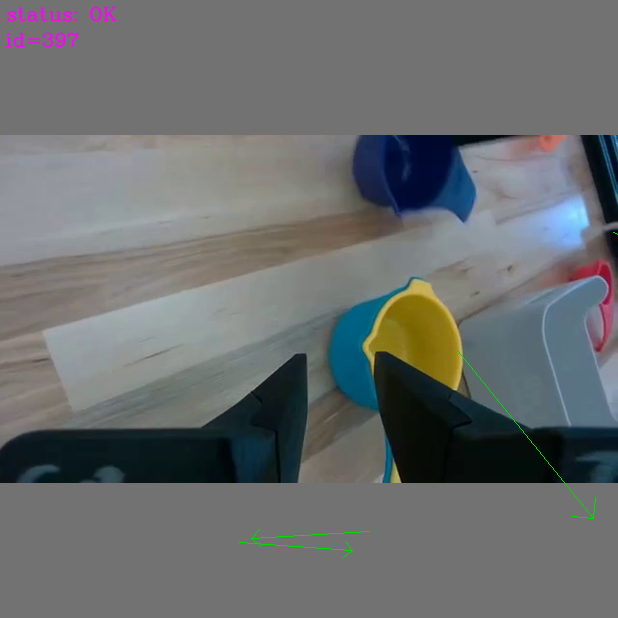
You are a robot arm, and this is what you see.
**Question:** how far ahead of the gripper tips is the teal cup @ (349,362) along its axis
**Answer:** Roughly 0.084 m

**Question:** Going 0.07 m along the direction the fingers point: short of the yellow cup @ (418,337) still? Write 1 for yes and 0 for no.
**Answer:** 1

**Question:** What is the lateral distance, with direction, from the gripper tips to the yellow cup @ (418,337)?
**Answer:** Right 0.072 m

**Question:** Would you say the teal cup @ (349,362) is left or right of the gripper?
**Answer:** Right

